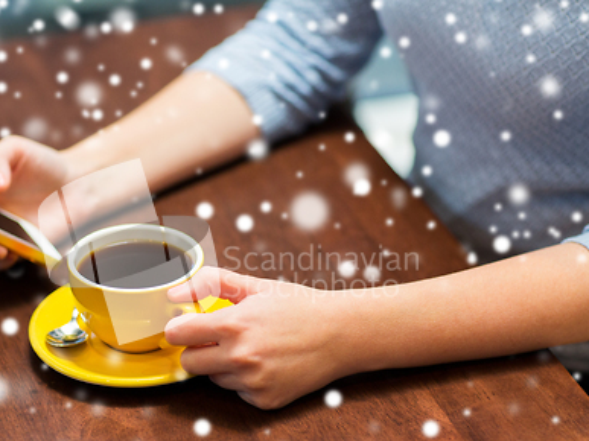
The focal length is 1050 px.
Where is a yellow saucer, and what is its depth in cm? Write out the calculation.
Position in the image: (101, 353)
Opposite edges: (29, 330), (189, 376)
Size in the image = sqrt((189 - 29)**2 + (376 - 330)**2) = 166 px
Physical size ~ 11.3 cm
Distance from the camera = focal length * physical size / size in the image = 1050 * 11.3 / 166 = 71.5 cm
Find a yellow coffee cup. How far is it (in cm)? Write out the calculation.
Position in the image: (136, 303)
Opposite edges: (108, 344), (156, 225)
Size in the image = sqrt((156 - 108)**2 + (344 - 225)**2) = 128 px
Physical size ~ 8.5 cm
Distance from the camera = focal length * physical size / size in the image = 1050 * 8.5 / 128 = 69.7 cm
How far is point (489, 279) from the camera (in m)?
0.74
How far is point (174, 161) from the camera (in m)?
0.92
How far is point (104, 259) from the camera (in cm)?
72.3
